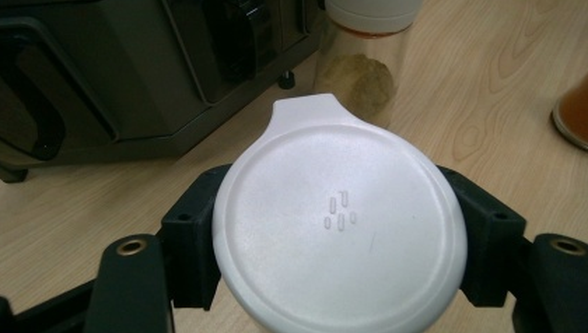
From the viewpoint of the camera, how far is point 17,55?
0.523 ft

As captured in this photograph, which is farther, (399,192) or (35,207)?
(35,207)

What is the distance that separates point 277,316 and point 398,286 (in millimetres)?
29

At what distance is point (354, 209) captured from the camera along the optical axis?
3.19 inches

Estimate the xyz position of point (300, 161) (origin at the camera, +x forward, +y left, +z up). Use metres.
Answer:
(0.089, -0.002, 0.001)

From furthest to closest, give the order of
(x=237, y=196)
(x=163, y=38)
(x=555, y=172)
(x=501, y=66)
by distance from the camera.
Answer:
1. (x=501, y=66)
2. (x=555, y=172)
3. (x=163, y=38)
4. (x=237, y=196)

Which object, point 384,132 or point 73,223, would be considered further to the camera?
point 73,223

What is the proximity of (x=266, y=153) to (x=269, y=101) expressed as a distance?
0.230 m

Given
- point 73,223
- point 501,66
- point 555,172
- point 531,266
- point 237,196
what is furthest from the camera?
point 501,66

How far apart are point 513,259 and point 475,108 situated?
0.949 ft

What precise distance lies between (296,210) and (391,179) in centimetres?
2.8

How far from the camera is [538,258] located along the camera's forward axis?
6.2 cm

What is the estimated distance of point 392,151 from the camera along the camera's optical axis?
8.9cm

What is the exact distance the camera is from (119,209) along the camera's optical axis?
0.244 metres

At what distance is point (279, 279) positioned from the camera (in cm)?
7.3

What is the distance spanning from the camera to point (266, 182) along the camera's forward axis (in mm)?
86

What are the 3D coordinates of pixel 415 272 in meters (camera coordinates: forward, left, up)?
(0.072, -0.029, -0.025)

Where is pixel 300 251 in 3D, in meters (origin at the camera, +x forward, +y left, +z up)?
(0.076, -0.002, -0.021)

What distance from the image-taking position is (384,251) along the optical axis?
0.075 meters

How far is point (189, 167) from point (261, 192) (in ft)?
0.663

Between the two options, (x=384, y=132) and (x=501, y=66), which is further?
(x=501, y=66)

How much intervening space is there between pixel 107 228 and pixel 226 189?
0.657 feet

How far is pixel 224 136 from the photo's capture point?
0.289m
